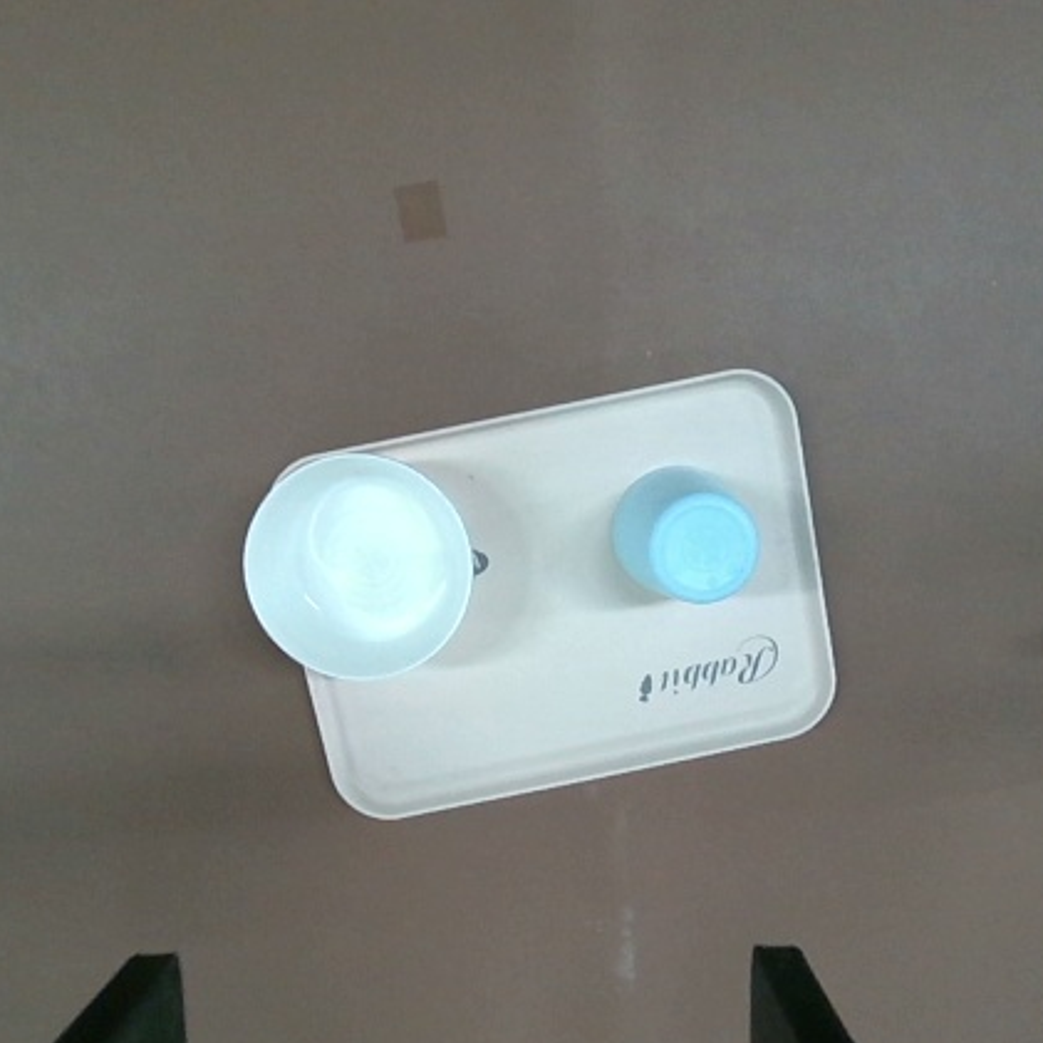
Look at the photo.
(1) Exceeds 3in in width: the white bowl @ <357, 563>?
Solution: Yes.
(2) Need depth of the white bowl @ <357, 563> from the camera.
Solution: Around 21.3in.
